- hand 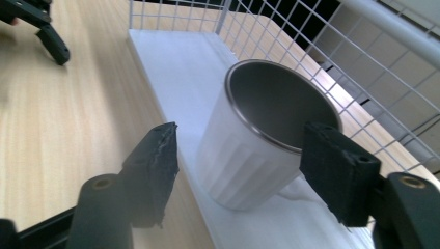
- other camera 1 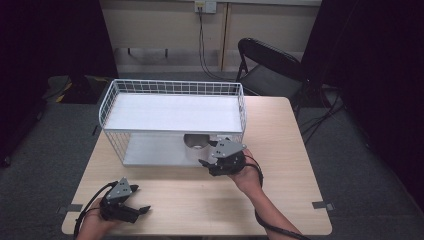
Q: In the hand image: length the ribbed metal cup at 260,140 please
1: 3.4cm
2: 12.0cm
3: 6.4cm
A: 2
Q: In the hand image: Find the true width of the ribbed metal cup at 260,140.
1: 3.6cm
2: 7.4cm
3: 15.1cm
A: 2
